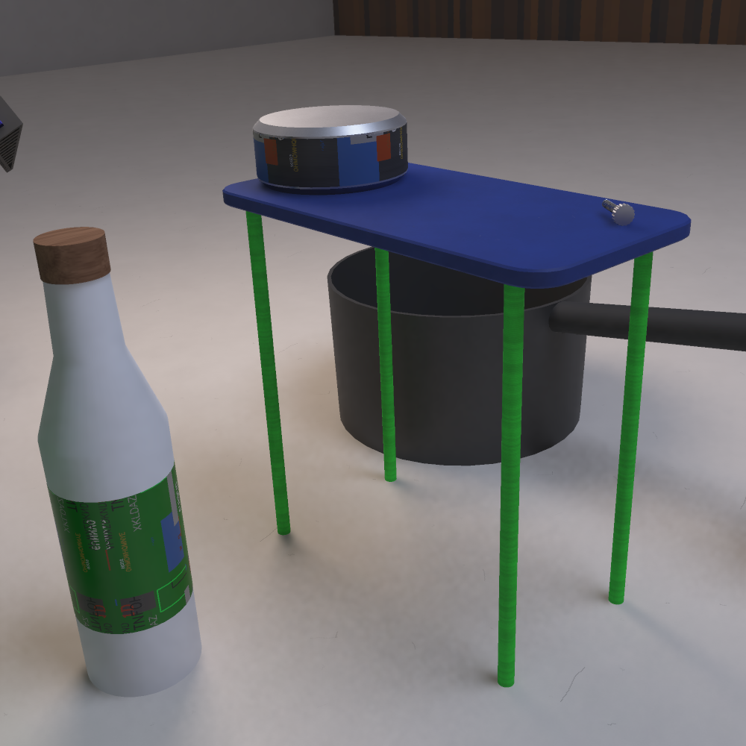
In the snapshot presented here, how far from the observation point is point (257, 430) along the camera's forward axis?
72.9 cm

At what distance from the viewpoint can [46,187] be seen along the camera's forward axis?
1.592 metres

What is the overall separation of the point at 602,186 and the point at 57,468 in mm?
1171

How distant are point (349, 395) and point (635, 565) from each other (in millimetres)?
248

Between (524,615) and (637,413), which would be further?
(524,615)

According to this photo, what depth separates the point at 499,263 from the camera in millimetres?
369

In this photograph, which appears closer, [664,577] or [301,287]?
[664,577]

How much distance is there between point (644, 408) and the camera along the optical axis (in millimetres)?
736

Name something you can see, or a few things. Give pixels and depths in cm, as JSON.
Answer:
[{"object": "bolt", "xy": [620, 212], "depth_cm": 40.8}, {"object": "pot", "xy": [469, 356], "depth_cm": 62.8}]

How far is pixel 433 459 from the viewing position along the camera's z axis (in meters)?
0.667

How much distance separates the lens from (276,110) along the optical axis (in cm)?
230.8

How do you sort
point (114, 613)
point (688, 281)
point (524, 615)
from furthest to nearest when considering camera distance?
point (688, 281), point (524, 615), point (114, 613)

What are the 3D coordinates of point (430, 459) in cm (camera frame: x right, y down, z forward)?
(4.1, 6.2, 66.8)

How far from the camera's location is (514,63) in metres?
3.076

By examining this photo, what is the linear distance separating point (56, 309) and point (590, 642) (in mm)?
317

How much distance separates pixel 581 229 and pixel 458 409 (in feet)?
0.838

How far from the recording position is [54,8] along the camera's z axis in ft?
11.381

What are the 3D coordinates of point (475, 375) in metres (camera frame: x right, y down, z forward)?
(0.070, 0.002, 0.634)
